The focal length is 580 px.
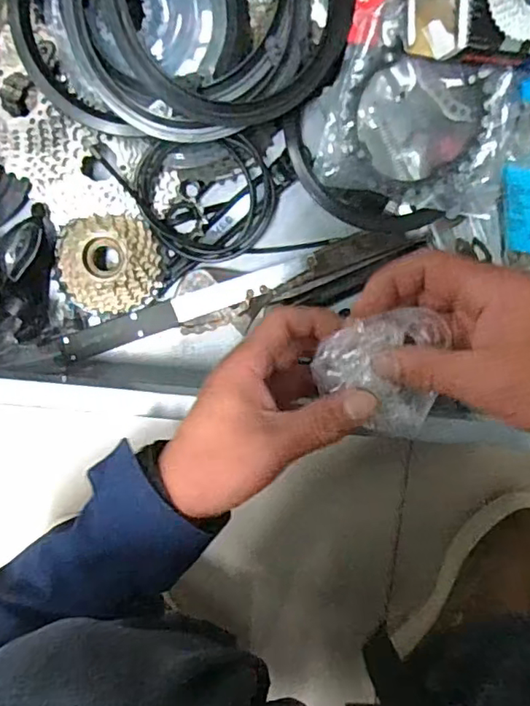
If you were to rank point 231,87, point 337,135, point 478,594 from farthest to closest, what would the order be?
1. point 478,594
2. point 337,135
3. point 231,87

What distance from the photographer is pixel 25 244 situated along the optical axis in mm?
501

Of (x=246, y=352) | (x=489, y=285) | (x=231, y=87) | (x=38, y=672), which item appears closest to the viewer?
(x=38, y=672)

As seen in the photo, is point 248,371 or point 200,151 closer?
point 248,371

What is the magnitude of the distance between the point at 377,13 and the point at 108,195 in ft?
0.862

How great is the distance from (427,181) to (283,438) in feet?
1.025

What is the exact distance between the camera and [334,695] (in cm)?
62.0

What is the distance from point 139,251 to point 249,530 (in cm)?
30.9

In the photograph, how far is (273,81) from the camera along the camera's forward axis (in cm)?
45.8

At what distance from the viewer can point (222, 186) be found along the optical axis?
1.818 ft

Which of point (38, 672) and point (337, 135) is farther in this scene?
point (337, 135)

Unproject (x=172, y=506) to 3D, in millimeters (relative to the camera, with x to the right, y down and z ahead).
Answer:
(-53, 87, 322)

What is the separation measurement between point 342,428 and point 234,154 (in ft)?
0.976

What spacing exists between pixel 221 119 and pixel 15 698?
40.9 cm

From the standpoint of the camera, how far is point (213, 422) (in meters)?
0.329

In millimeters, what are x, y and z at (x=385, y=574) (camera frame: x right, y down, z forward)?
(137, 253, 649)

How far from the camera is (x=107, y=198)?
1.706 feet

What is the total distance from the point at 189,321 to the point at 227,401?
9.25 inches

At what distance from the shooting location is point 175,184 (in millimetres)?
546

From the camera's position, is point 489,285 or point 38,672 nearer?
point 38,672

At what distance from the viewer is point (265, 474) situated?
32.3 centimetres

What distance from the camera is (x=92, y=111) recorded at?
18.87 inches

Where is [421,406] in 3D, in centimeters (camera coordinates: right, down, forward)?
(9.9, 3.4, 36.7)
